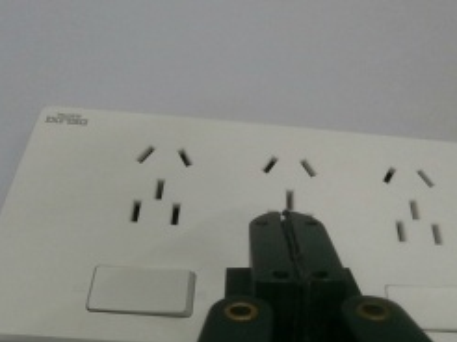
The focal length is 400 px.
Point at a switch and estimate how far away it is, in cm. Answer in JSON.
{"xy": [153, 292], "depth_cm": 11.6}
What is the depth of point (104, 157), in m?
0.14
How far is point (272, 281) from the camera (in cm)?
7.8
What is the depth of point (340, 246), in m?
0.13
